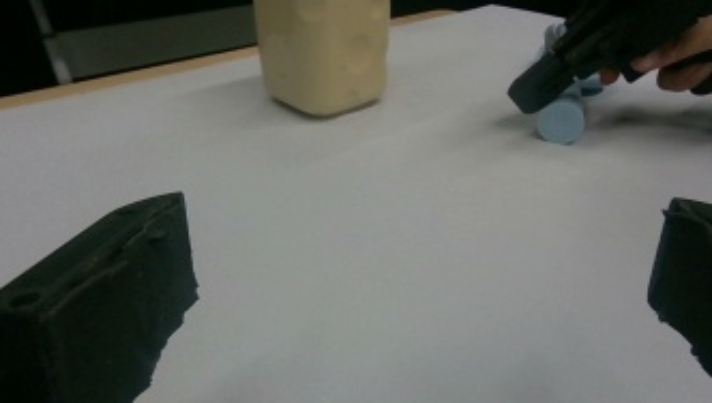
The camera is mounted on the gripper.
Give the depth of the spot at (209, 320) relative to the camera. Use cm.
19.5 cm
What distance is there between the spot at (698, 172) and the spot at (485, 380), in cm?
22.8 cm
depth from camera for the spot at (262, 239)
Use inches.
9.4 in
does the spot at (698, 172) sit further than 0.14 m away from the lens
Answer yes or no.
yes
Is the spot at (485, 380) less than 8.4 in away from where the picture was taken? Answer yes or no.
yes
